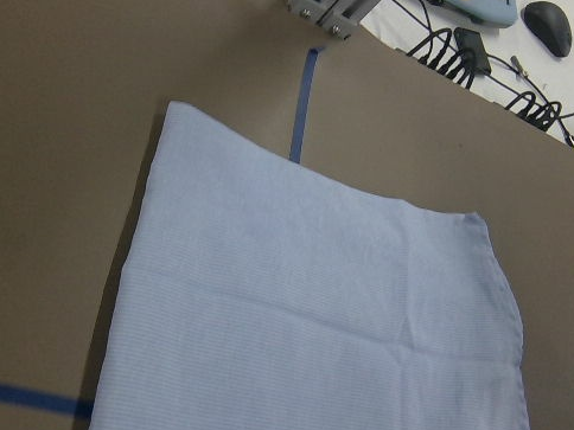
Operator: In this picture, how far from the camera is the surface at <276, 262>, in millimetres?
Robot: 401
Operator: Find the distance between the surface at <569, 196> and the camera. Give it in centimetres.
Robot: 64.2
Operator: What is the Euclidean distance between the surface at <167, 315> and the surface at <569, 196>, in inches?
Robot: 19.8
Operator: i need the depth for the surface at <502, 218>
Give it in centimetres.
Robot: 56.5
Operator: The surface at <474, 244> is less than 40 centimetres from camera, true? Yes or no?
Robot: No.
